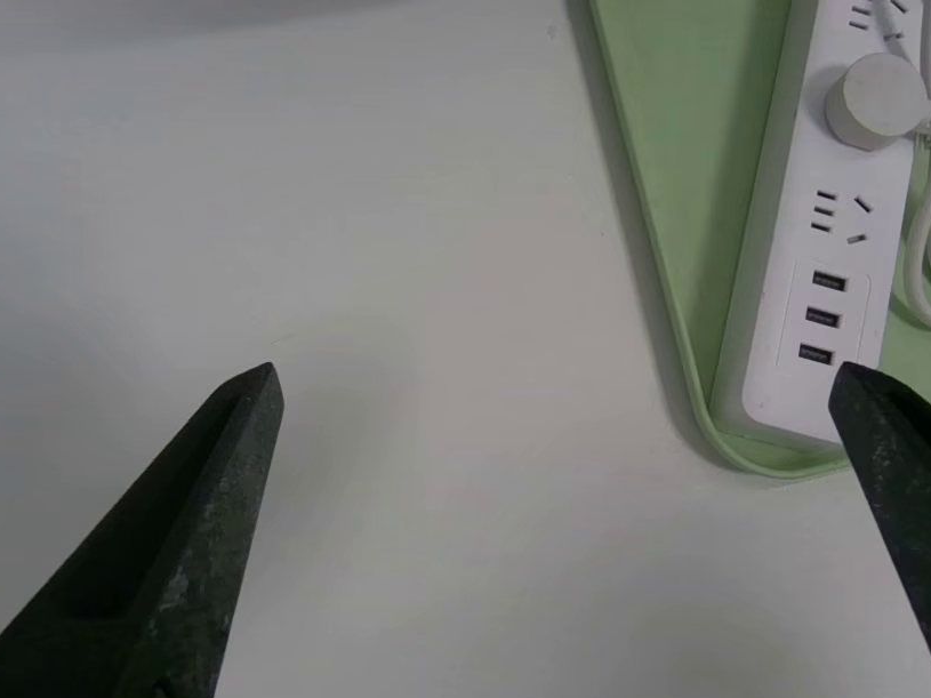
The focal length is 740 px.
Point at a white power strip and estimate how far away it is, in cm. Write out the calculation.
Location: (826, 213)
Opposite edges: (752, 202), (901, 231)
Apparent span = sqrt((901 - 752)**2 + (231 - 202)**2) = 152 px
Real span ~ 5.5 cm
Distance from the camera = focal length * real span / apparent span = 740 * 5.5 / 152 = 26.8 cm
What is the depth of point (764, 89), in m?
0.310
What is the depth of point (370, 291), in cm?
28.8
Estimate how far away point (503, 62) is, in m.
0.305
